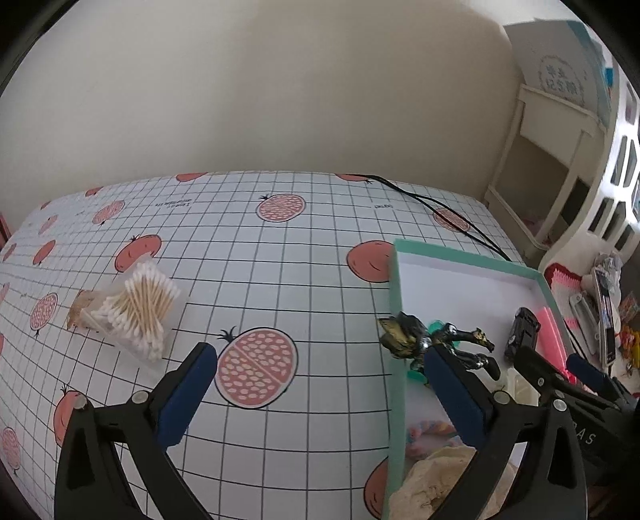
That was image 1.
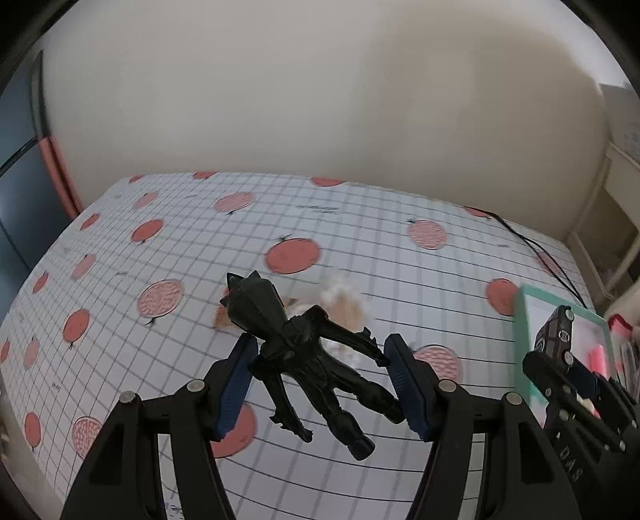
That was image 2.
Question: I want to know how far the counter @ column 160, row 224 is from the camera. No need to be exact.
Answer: 0.37 m.

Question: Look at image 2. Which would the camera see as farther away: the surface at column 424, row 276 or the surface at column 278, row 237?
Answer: The surface at column 278, row 237.

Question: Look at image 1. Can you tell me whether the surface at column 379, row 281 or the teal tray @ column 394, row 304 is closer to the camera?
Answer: The teal tray @ column 394, row 304.

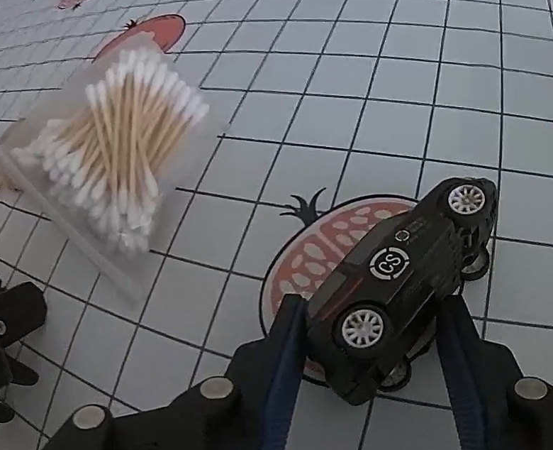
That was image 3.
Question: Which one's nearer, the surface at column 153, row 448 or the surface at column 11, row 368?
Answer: The surface at column 153, row 448.

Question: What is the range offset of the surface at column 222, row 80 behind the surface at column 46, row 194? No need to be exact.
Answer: 0.06 m.

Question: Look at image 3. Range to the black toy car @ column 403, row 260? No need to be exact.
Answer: 0.10 m.

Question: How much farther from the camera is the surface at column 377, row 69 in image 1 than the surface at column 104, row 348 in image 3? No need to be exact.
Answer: 0.16 m.

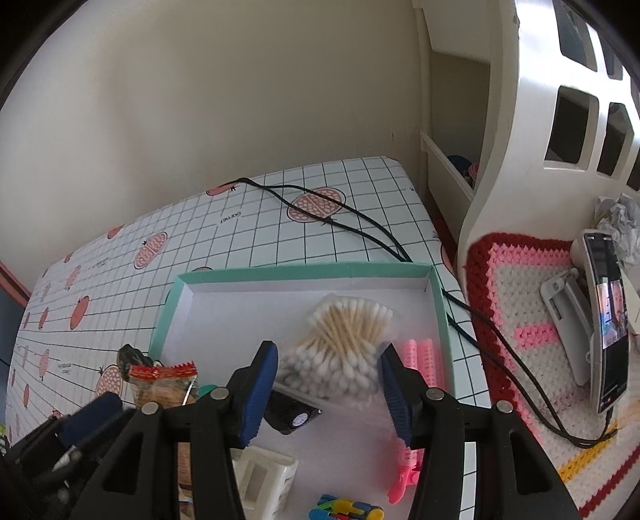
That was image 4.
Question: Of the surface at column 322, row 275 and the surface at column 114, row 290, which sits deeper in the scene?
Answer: The surface at column 114, row 290.

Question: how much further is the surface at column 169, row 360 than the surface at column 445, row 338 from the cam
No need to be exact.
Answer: 0.04 m.

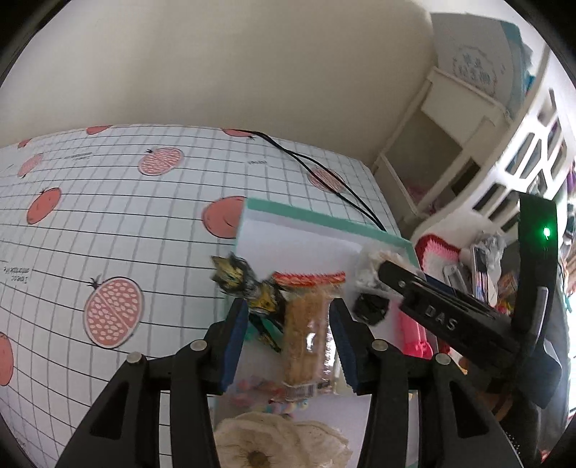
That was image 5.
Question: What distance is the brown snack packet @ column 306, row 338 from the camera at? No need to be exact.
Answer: 0.14 m.

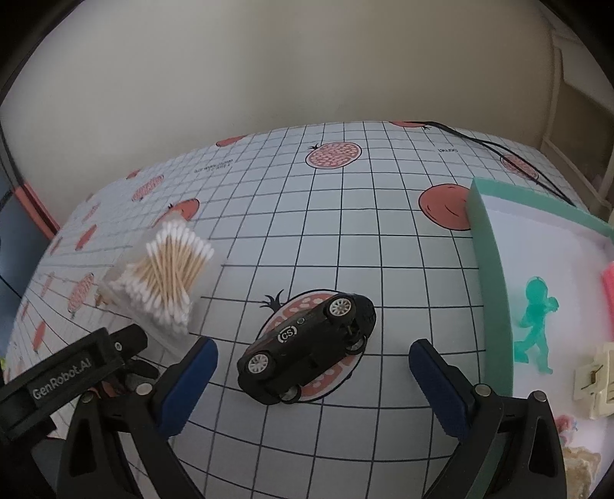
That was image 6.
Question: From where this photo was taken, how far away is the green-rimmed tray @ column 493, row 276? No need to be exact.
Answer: 0.11 m.

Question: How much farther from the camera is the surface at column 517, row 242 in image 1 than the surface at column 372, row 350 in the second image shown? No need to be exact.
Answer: 0.26 m.

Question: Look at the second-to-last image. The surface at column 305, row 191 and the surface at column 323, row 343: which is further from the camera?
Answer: The surface at column 305, row 191.

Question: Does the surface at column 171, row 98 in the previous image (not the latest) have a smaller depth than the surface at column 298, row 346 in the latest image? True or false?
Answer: False.

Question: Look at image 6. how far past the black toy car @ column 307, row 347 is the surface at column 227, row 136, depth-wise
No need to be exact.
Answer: 0.33 m.

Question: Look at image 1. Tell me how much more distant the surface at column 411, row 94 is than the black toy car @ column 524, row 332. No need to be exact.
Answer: 0.17 m.

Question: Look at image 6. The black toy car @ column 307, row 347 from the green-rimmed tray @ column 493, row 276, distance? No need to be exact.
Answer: 0.11 m.

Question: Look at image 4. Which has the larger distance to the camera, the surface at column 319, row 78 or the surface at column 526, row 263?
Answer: The surface at column 319, row 78.

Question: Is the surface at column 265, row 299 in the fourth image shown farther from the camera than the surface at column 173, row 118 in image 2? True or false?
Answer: False.

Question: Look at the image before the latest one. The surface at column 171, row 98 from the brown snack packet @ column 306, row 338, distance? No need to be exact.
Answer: 0.49 m.

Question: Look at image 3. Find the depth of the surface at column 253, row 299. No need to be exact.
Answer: 0.15 m.

